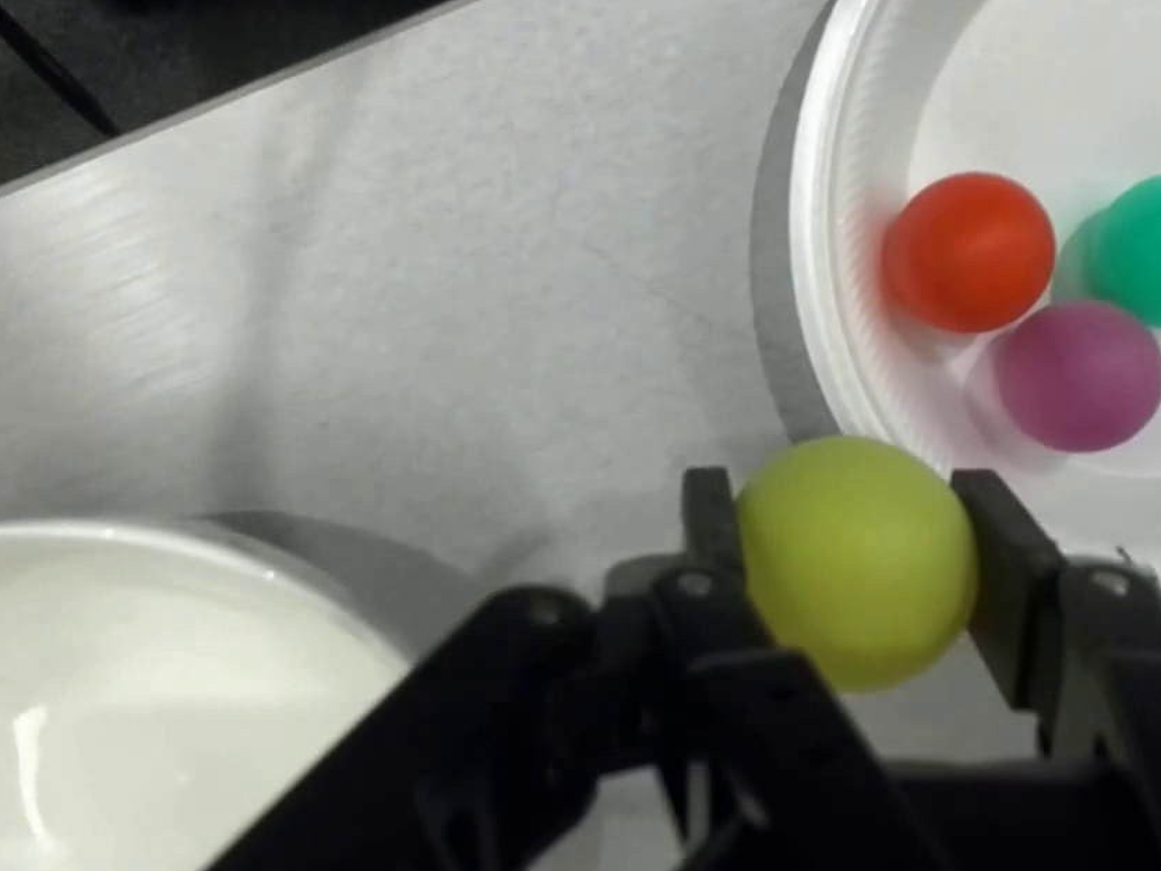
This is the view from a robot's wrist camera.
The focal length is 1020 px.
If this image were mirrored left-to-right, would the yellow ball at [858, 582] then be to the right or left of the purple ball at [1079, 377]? right
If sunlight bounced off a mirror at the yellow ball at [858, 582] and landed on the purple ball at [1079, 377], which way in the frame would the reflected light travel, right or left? right
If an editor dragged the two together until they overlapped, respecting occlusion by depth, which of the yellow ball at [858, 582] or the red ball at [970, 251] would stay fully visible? the yellow ball
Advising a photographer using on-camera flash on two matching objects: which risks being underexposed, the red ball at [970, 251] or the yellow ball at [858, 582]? the red ball
